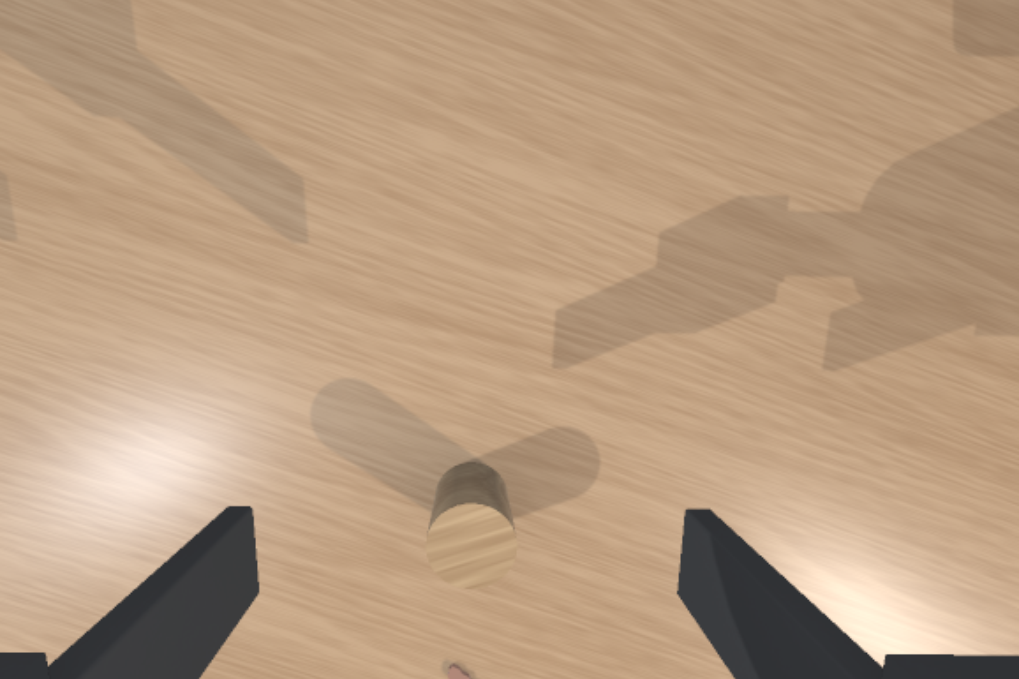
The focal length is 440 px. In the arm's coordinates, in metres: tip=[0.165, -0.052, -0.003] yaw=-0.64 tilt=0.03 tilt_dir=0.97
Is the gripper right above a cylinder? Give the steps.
Cylinder: at (471, 528)
Spot straight below the gripper: (470, 434)
Error right in the picture ≈ 0.001 m
Error up in the picture ≈ -0.022 m
Picture right, in the arm's axes = (cos(yaw), sin(yaw)) = (cos(-0.64), sin(-0.64)) = (0.802, -0.597)
Picture up, in the arm's axes = (-sin(yaw), cos(yaw)) = (0.597, 0.802)
Move = error right × picture right + error up × picture up = 0.001 × (0.802, -0.597) + (-0.022) × (0.597, 0.802) = (-0.012, -0.018) m
Goal = tip + move = (0.165, -0.052) + (-0.012, -0.018) = (0.153, -0.070) m
Distance to move = √((-0.012)² + (-0.018)²) = 0.022 m
Lined up (within 0.02 m)? 0.022 ≥ 0.02, so no
